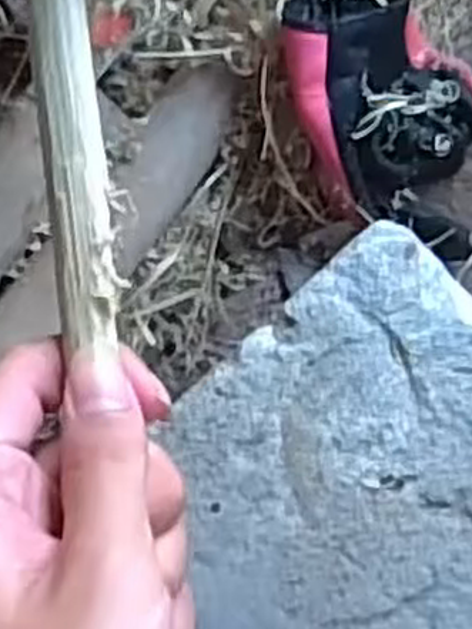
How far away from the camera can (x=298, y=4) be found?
514 millimetres

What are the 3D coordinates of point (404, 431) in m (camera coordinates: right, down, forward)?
(0.078, 0.053, 0.480)

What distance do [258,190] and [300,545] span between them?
7.59 inches

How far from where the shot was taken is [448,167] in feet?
1.873

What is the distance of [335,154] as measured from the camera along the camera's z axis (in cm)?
52.4

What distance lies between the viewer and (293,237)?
0.572 metres

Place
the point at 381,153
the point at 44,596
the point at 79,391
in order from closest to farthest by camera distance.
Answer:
the point at 44,596 → the point at 79,391 → the point at 381,153

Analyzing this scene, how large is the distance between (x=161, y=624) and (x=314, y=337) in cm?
24.9

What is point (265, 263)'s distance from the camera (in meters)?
0.577

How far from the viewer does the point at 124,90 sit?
56.6 centimetres

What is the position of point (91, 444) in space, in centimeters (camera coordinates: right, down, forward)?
(-3.5, 3.1, 26.5)

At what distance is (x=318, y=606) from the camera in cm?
47.4

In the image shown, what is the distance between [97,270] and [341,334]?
8.84 inches

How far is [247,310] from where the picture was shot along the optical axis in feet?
1.896

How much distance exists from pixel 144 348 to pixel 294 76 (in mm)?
166

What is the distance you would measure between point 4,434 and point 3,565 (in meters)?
0.034

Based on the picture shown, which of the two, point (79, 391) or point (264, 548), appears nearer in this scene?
point (79, 391)

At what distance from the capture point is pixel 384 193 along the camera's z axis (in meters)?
0.543

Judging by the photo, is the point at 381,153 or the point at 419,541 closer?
the point at 419,541

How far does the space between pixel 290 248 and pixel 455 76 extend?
0.432 feet

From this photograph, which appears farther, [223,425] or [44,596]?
[223,425]

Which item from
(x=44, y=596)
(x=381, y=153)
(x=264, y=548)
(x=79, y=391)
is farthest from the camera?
(x=381, y=153)

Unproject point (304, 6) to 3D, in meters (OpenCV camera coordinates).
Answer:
(0.035, -0.158, 0.515)
